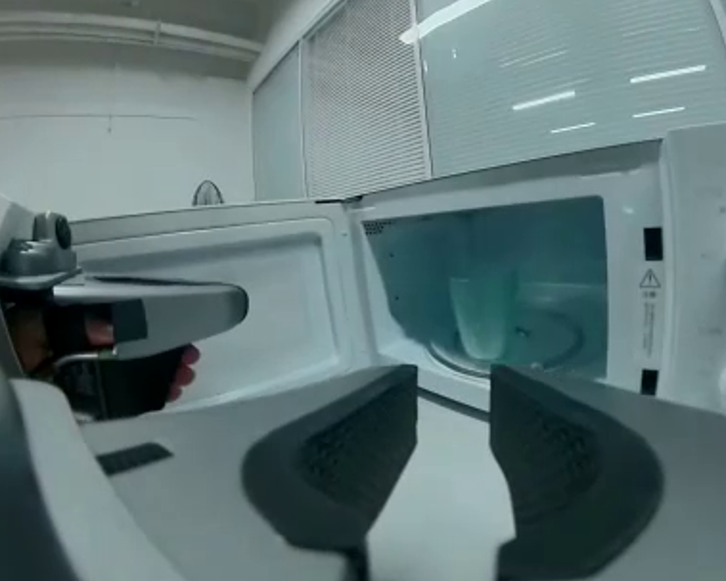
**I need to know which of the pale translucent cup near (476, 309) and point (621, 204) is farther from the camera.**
The pale translucent cup near (476, 309).

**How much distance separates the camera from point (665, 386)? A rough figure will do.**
About 13 cm.

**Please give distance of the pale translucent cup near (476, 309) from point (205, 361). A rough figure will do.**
About 29 cm.

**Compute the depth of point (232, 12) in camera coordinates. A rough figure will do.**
About 214 cm.

